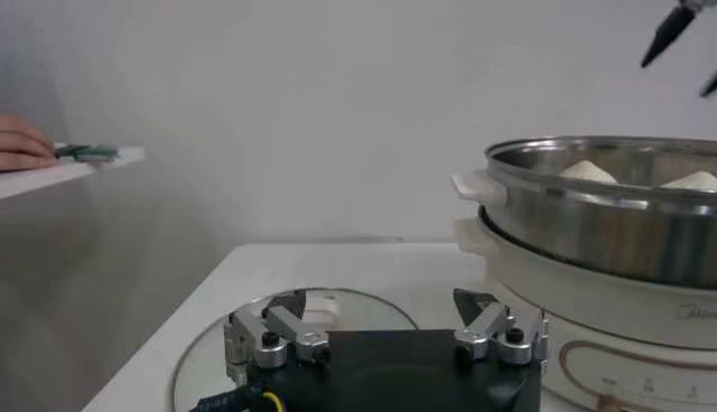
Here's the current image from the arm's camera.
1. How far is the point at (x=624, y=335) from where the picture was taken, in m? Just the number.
0.296
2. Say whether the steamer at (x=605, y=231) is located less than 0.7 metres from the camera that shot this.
Yes
